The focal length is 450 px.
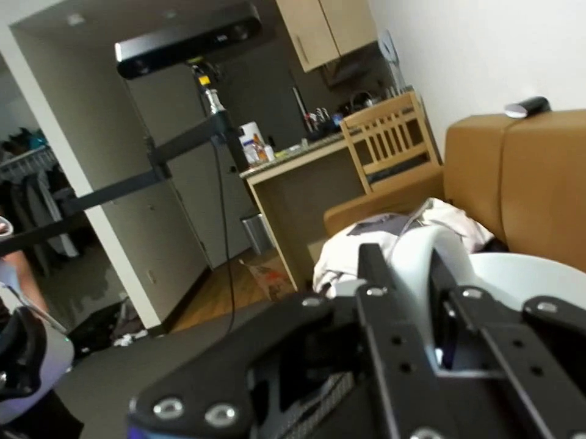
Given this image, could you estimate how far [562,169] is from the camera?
94.0cm

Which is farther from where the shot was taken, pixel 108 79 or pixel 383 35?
pixel 108 79

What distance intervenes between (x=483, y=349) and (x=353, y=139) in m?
2.596

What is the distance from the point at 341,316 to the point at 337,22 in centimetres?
310.2

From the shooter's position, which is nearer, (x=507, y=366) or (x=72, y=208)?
(x=507, y=366)

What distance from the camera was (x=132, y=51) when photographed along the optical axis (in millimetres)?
487

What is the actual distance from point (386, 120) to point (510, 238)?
1516mm

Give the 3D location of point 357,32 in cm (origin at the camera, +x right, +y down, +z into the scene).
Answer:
(42.6, -123.2, 293.2)

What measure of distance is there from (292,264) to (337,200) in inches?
21.53

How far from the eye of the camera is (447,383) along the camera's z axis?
9.1 centimetres

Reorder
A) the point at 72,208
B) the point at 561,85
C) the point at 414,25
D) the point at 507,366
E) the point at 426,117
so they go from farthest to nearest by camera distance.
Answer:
the point at 426,117 > the point at 414,25 > the point at 561,85 > the point at 72,208 > the point at 507,366

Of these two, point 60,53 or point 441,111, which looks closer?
point 441,111

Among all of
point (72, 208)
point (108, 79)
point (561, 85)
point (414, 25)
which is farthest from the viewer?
point (108, 79)

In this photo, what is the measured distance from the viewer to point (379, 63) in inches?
140.10

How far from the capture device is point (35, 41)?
142.88 inches

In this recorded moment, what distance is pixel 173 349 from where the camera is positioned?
3.348 m

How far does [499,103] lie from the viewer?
153.7 centimetres

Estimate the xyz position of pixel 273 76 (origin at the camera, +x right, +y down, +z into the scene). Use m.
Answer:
(-0.192, -1.470, 4.626)

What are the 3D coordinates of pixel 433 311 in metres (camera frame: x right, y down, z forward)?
(0.044, 0.029, 0.139)

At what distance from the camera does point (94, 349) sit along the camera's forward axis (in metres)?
4.171

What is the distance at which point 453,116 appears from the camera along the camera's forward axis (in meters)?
2.129

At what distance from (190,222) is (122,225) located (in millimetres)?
1062

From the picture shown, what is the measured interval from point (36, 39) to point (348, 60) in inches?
96.29
